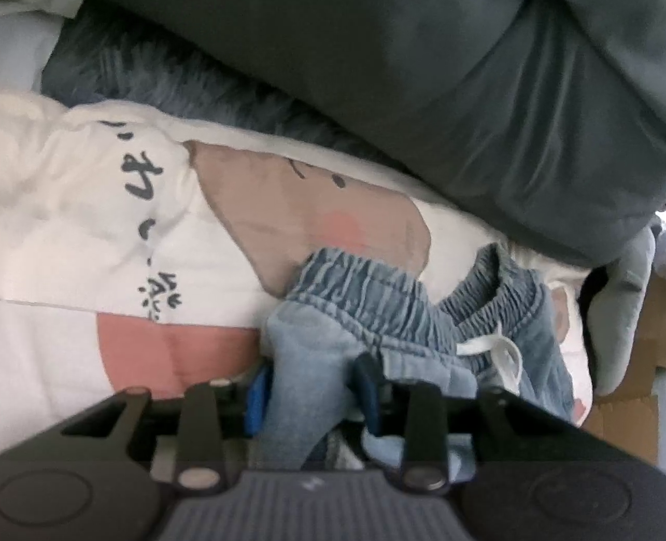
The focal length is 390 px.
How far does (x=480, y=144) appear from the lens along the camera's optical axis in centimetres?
27.5

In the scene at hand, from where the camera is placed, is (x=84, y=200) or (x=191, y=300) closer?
(x=84, y=200)

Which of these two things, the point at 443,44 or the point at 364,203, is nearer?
the point at 443,44

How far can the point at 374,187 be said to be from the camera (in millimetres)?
277

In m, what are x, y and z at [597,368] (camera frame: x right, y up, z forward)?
(0.430, -0.157, 0.504)

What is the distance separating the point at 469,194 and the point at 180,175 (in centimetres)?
26.7

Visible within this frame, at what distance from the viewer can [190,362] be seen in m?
0.15

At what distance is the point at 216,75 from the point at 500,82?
189mm

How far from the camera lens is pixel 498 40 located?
0.659ft

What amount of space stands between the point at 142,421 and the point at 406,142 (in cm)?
25.2

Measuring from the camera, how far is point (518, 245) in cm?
44.0

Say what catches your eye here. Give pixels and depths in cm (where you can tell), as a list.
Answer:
- dark grey duvet (368, 40): 17.8 cm
- cardboard box (653, 325)
- white printed bedcover (5, 200): 10.0 cm

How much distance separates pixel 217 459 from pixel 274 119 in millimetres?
221

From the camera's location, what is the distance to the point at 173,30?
16.5 cm

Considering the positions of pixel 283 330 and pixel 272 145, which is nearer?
pixel 283 330

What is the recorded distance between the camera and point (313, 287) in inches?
6.58

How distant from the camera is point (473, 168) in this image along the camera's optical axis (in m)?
0.30

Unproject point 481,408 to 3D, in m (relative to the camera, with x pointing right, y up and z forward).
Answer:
(0.038, -0.035, 0.089)
